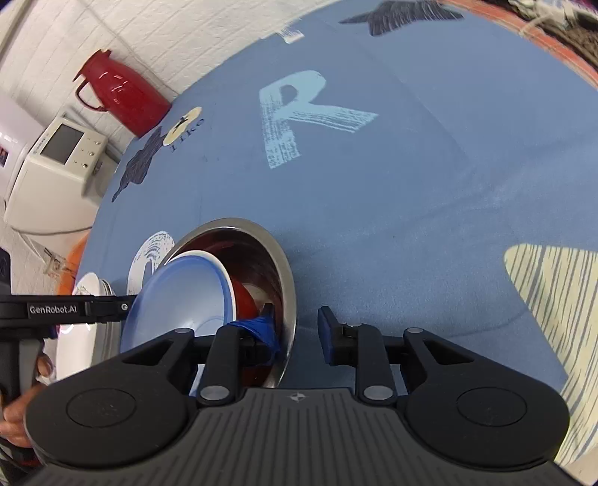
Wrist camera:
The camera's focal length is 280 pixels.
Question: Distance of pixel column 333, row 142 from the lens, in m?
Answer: 0.24 meters

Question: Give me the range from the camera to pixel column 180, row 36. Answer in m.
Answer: 0.54 meters

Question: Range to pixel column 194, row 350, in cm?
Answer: 8 centimeters

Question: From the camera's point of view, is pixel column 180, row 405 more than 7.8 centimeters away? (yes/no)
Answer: No

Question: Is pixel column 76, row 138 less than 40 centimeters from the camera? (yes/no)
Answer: No

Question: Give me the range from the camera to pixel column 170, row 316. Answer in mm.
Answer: 165 millimeters

